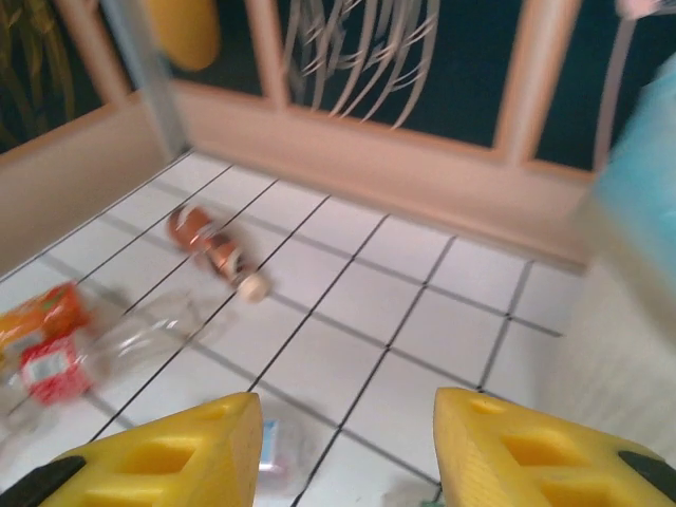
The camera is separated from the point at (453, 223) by 58.1 centimetres.
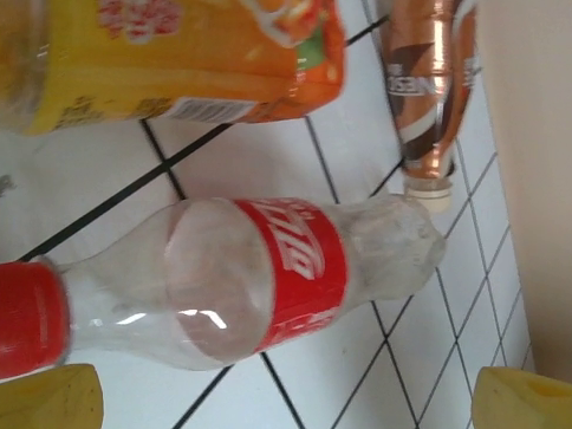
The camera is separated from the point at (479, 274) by 49.4 centimetres.
